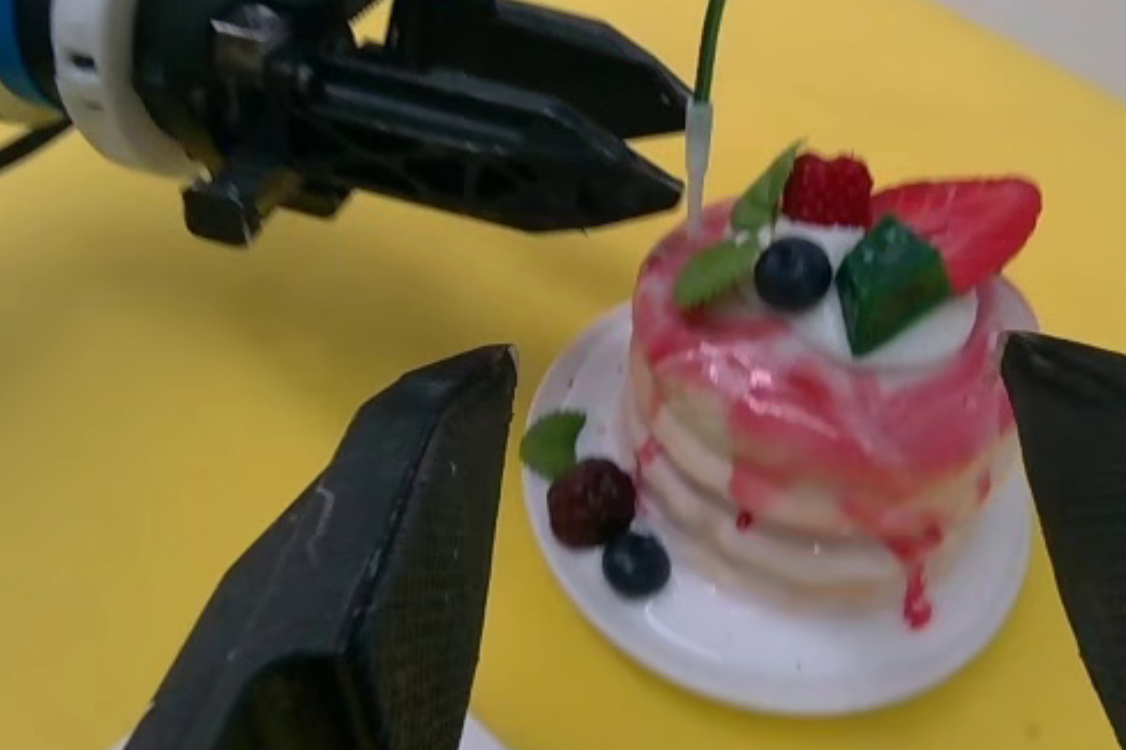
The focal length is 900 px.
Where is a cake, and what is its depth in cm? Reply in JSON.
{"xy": [820, 437], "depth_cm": 16.3}
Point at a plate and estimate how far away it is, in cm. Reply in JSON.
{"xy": [714, 640], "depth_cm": 18.5}
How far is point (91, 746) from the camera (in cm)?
16.6
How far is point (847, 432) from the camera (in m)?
0.16
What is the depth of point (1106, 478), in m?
0.08
